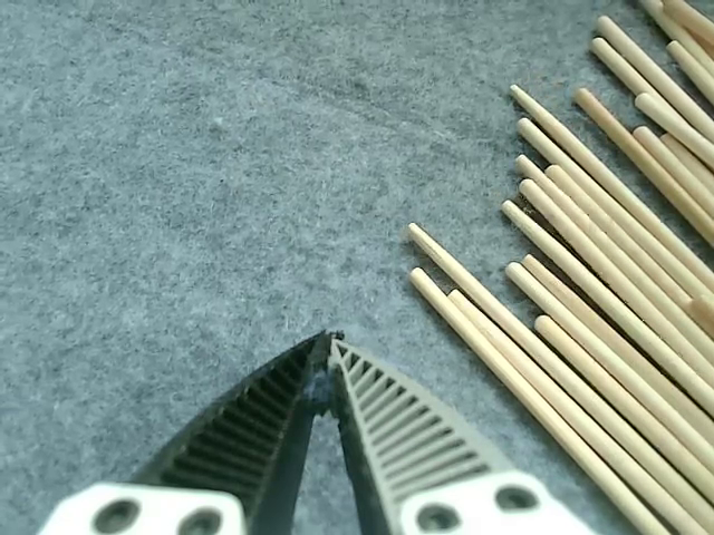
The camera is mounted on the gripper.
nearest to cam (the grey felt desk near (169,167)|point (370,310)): point (370,310)
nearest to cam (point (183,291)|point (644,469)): point (644,469)
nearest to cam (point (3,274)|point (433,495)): point (433,495)
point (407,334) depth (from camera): 0.163 m
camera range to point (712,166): 0.173 m
